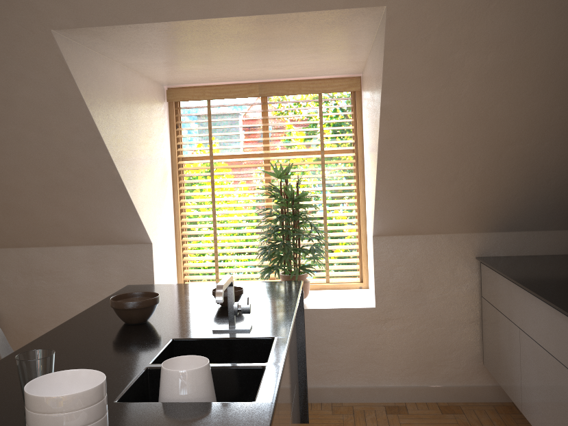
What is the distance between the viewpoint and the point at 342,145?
456 centimetres

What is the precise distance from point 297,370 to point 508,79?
1.84 metres

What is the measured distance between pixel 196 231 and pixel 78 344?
2382mm

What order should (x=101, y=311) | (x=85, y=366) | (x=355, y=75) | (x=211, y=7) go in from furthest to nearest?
(x=355, y=75) → (x=101, y=311) → (x=211, y=7) → (x=85, y=366)

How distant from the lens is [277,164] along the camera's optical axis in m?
4.51

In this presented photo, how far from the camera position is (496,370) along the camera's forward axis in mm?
3592

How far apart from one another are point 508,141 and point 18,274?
3230 millimetres

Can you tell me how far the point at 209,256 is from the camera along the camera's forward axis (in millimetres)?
4613

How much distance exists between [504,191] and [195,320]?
1987mm

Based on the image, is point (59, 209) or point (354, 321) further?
point (354, 321)

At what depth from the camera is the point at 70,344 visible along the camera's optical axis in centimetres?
226

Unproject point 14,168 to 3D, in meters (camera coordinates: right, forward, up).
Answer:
(-1.54, 3.40, 0.25)

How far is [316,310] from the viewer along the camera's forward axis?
3987 mm

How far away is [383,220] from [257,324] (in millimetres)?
1555

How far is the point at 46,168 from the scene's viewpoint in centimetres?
340

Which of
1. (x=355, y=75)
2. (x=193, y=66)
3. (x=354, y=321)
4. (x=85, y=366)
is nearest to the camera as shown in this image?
(x=85, y=366)

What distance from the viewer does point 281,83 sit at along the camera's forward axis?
4411 mm

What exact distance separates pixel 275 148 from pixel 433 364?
189 cm

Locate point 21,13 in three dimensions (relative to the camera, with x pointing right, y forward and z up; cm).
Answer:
(-112, 254, 86)

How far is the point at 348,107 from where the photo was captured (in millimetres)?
4401

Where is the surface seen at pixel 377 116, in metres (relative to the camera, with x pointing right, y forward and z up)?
(0.49, 3.19, 0.51)

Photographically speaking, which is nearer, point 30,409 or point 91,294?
point 30,409

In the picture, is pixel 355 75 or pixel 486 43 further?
pixel 355 75
